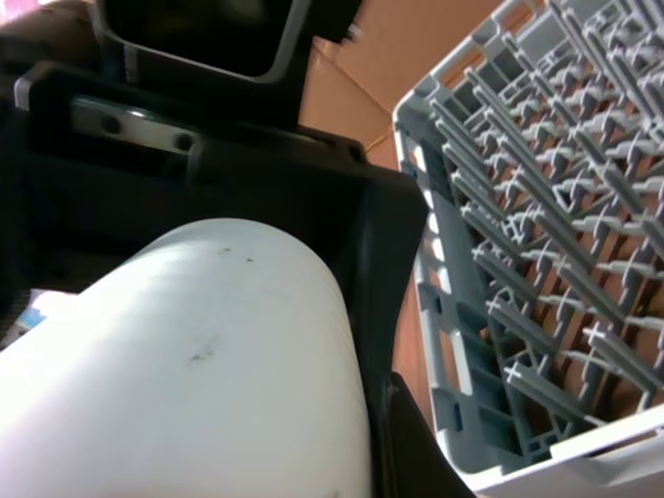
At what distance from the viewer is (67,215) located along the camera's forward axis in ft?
0.434

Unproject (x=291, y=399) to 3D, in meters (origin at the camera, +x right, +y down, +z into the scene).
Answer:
(-0.006, 0.022, 0.066)

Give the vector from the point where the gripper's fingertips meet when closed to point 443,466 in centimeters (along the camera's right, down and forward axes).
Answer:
(0.8, -0.6, -3.7)

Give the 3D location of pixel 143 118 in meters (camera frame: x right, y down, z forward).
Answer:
(-0.051, -0.036, 0.126)

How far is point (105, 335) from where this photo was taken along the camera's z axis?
0.228ft

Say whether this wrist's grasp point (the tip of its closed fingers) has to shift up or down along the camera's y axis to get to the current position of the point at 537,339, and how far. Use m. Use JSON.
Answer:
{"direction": "down", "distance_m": 0.035}

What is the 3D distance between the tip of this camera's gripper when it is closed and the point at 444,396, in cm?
22.2

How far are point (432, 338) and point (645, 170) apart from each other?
0.221 meters

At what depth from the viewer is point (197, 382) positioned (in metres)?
0.062

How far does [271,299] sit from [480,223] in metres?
0.384

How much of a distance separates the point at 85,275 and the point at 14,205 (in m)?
0.027

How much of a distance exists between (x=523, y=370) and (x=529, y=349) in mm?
43

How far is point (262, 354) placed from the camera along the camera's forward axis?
71mm

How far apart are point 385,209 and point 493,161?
40.6 centimetres

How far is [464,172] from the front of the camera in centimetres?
47.4

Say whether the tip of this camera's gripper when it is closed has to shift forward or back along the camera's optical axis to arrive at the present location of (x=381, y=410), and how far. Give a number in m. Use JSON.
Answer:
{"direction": "back", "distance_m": 0.020}

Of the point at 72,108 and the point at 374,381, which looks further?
the point at 72,108

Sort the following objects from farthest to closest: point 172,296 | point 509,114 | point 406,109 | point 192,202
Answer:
point 406,109 > point 509,114 > point 192,202 > point 172,296

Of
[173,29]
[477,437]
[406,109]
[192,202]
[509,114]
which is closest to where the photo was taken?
[173,29]

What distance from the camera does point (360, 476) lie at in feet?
0.205

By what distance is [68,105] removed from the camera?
125 millimetres

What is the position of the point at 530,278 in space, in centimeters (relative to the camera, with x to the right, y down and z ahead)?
(17.7, 2.7, 38.8)

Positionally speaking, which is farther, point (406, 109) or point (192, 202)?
point (406, 109)

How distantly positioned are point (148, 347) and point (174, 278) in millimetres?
20

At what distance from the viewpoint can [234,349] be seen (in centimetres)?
7.0

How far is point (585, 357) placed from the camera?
303mm

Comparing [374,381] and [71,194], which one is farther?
[71,194]
